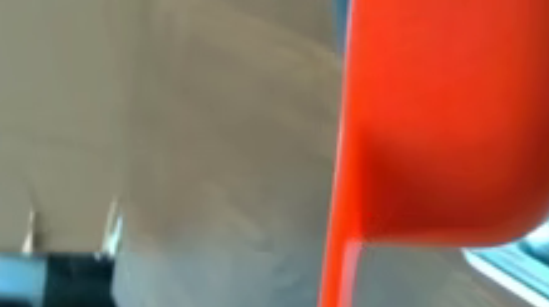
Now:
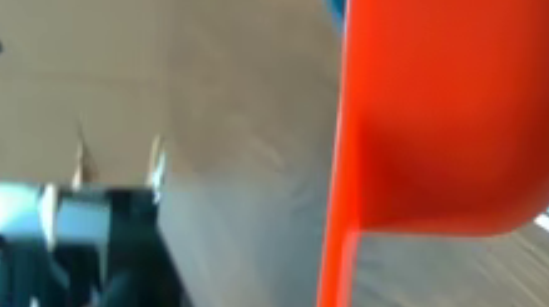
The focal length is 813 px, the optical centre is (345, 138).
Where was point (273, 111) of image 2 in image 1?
[251, 183]
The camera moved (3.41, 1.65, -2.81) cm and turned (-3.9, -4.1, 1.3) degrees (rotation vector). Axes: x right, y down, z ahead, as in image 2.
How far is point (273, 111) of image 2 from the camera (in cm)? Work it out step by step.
Match in image 1: (251, 183)
Lens distortion: small
With the camera's turn undone = (251, 183) rotated by (3.9, 4.1, -1.3) degrees = (310, 129)
Parallax in x = 310 − 273 = 37 px
Pixels from centre = 310 − 345 = -35 px
Depth = (focal length × move right − pixels from centre × move ahead) ÷ parallax = (813 × 3.41 − (-35) × (-2.81)) ÷ 37 = (2772.33 − 98.35) ÷ 37 = 2673.98 ÷ 37 = 72.3 cm
